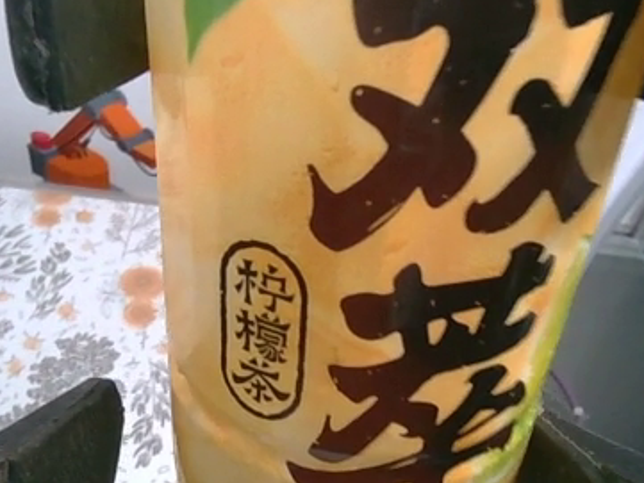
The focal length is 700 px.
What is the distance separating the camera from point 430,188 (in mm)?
68

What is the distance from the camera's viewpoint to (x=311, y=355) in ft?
0.261

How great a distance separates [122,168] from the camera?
82.6cm

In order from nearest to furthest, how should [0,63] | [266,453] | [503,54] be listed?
[503,54], [266,453], [0,63]

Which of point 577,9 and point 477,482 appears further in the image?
point 477,482

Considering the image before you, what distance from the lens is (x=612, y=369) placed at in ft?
2.188

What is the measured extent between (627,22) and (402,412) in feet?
0.154

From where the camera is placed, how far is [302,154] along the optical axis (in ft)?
0.228

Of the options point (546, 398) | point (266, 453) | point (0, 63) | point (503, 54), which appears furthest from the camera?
point (0, 63)

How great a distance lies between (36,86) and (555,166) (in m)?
0.051

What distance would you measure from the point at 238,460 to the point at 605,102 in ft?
0.203

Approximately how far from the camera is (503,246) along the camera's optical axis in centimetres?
7.4

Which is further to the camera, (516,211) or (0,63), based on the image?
(0,63)

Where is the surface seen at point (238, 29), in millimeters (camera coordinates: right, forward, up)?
(-8, 67, 20)

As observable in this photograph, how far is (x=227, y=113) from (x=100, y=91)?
0.017 meters

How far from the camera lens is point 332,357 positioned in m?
0.079

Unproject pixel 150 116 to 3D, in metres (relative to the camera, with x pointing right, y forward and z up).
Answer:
(-0.191, 0.783, 0.137)

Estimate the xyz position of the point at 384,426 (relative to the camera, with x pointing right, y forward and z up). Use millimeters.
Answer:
(7, 83, -22)

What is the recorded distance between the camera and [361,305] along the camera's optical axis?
0.075 m

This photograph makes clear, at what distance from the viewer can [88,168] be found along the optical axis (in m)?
0.828

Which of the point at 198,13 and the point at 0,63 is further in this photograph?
the point at 0,63

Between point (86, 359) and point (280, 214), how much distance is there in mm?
564

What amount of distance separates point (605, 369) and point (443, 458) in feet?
2.094
